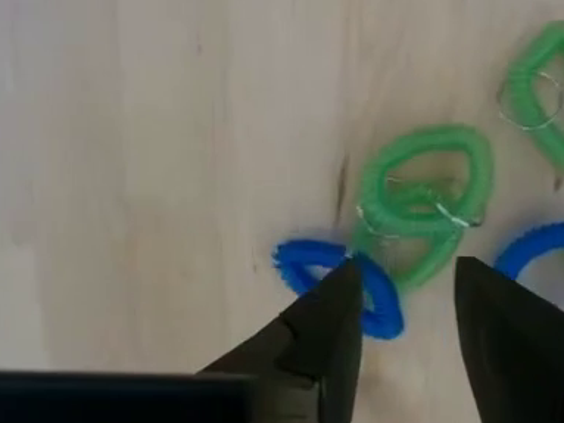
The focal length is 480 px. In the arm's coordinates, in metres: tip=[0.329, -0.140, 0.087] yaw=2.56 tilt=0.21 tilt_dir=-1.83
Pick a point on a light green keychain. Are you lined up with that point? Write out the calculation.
Light green keychain: at (427, 184)
Going straight down, the gripper lands at: (391, 216)
Error right in the picture ≈ 0.015 m
Error up in the picture ≈ 0.012 m
Picture right, in the arm's axes = (cos(yaw), sin(yaw)) = (cos(2.56), sin(2.56)) = (-0.836, 0.549)
Picture up, in the arm's axes = (-sin(yaw), cos(yaw)) = (-0.549, -0.836)
Move = error right × picture right + error up × picture up = 0.015 × (-0.836, 0.549) + 0.012 × (-0.549, -0.836) = (-0.019, -0.002) m
New position = tip + move = (0.329, -0.140) + (-0.019, -0.002) = (0.310, -0.142) m
Length of the move = √((-0.019)² + (-0.002)²) = 0.019 m
Lined up (within 0.02 m)? 0.019 < 0.02, so yes
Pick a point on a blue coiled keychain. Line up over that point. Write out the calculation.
Blue coiled keychain: at (380, 295)
Going straight down, the gripper lands at: (391, 216)
Error right in the picture ≈ -0.004 m
Error up in the picture ≈ -0.032 m
Picture right, in the arm's axes = (cos(yaw), sin(yaw)) = (cos(2.56), sin(2.56)) = (-0.836, 0.549)
Picture up, in the arm's axes = (-sin(yaw), cos(yaw)) = (-0.549, -0.836)
Move = error right × picture right + error up × picture up = -0.004 × (-0.836, 0.549) + (-0.032) × (-0.549, -0.836) = (0.021, 0.025) m
New position = tip + move = (0.329, -0.140) + (0.021, 0.025) = (0.350, -0.115) m
Length of the move = √(0.021² + 0.025²) = 0.033 m
Lined up to begin with (within 0.02 m)? 0.033 ≥ 0.02, so no
